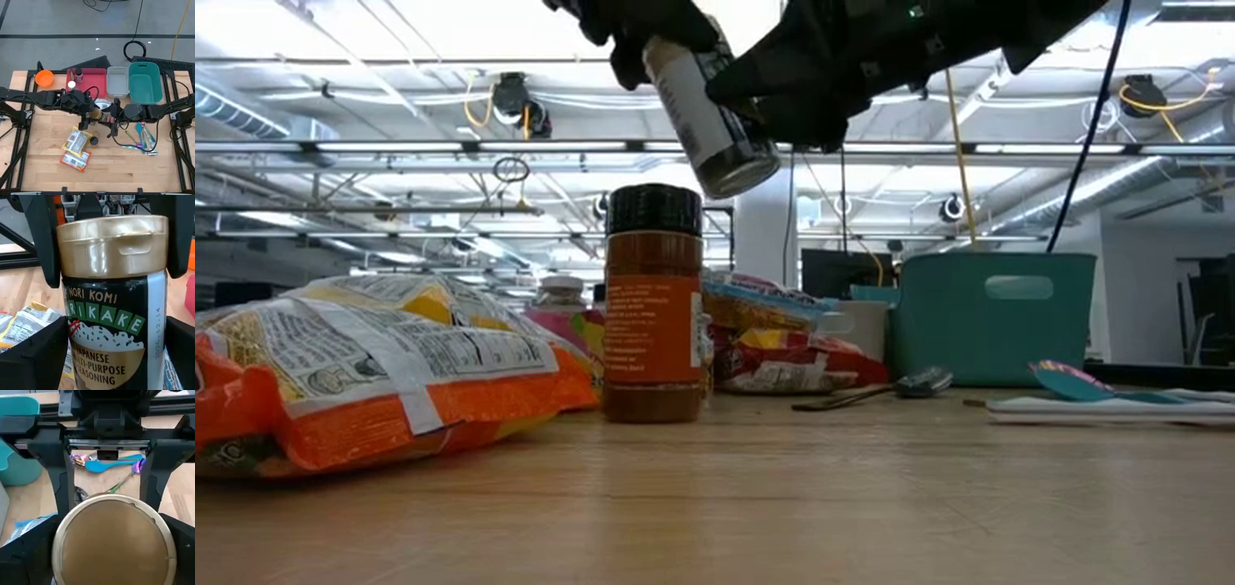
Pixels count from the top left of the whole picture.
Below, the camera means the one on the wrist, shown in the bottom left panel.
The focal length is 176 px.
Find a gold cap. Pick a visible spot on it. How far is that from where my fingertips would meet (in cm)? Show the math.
Where the fingertips would meet: at (107, 519), depth ≈ 11.0 cm
Gold cap: at (112, 536), depth ≈ 8.3 cm
Forward = object depth - fingertip depth = 8.3 - 11.0 = -2.7 cm
Right of the fingertips ≈ 0.0 cm
Down from the fingertips ≈ 0.3 cm
Straight-line distance = √(forward² + right² + down²) = √((-2.7)² + 0.0² + 0.3²) = 2.7 cm
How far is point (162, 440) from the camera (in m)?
0.12
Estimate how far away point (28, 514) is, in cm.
36.4
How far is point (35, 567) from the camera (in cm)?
6.7
